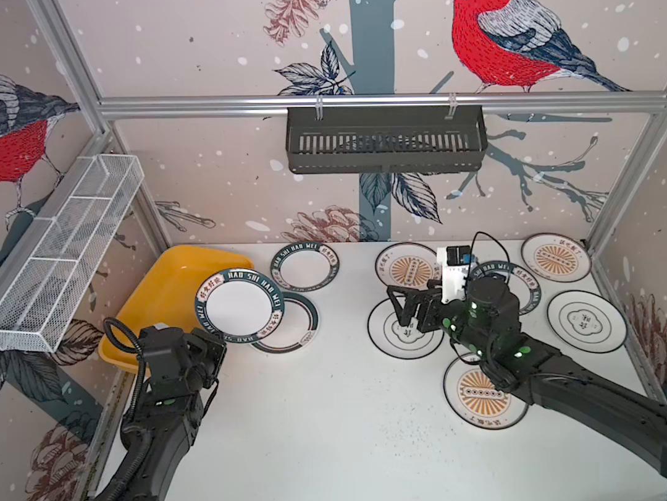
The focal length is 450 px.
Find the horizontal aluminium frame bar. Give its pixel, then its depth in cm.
(111, 106), 94.2 cm
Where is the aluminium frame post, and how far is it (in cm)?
(66, 41), 82.7 cm
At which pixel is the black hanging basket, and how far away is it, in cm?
(389, 139), 107.0 cm
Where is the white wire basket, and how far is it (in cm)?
(40, 305), 71.6 cm
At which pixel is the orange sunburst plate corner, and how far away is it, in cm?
(554, 258), 118.9 cm
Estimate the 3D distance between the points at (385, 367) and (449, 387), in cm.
14.2
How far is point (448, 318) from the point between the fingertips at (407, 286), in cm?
12.7
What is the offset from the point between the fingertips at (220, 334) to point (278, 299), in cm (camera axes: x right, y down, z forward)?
10.1, -6.8, 7.7
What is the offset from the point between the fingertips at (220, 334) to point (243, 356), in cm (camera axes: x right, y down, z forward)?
1.2, 6.4, 13.6
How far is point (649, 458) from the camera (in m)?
0.47
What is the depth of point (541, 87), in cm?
94.2
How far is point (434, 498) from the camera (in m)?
0.82
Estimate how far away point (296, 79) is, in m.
0.93
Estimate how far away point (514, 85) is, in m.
0.94
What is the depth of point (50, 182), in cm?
84.9
